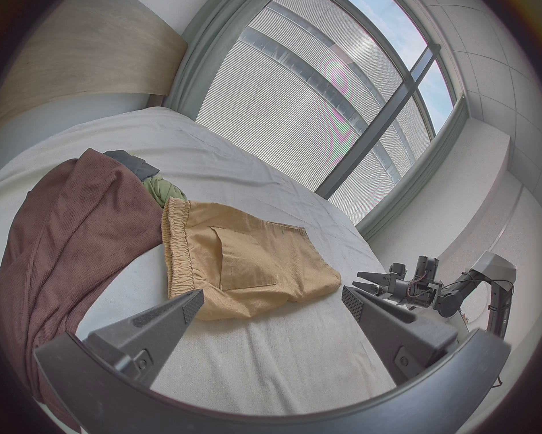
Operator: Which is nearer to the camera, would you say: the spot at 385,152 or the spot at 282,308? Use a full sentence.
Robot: Of the spot at 385,152 and the spot at 282,308, the camera is closer to the spot at 282,308.
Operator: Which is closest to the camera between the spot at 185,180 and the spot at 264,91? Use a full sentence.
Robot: Of the spot at 185,180 and the spot at 264,91, the camera is closer to the spot at 185,180.
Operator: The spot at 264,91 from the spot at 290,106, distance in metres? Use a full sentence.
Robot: The spot at 290,106 lies at a distance from the spot at 264,91 of about 0.232 meters.
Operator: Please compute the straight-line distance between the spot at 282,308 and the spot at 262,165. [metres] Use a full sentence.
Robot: The vector from the spot at 282,308 to the spot at 262,165 has a length of 0.865 meters.
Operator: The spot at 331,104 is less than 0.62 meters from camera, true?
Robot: No
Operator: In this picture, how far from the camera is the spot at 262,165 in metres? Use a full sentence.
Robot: The spot at 262,165 is at a depth of 0.956 meters.
